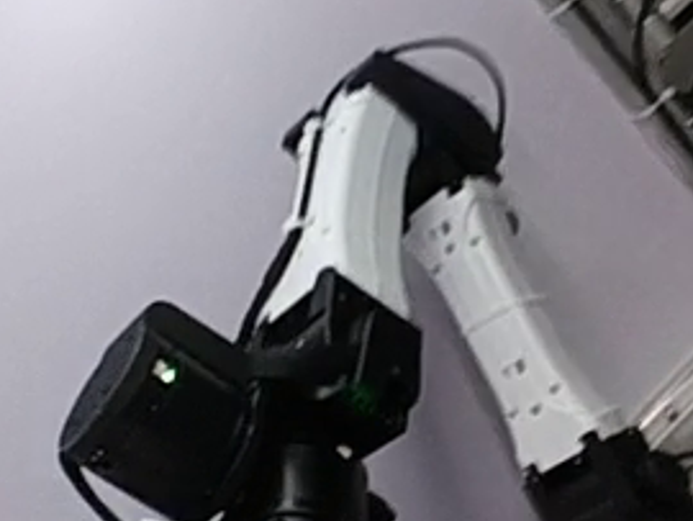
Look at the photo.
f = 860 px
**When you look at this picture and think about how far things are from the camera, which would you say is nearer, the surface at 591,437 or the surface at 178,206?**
I'd say the surface at 591,437.

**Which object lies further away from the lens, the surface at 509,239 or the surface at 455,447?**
I'd go with the surface at 455,447.

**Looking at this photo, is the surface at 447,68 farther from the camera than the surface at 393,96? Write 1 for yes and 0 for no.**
1

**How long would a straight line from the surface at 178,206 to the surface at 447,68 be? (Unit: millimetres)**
245 millimeters or so.

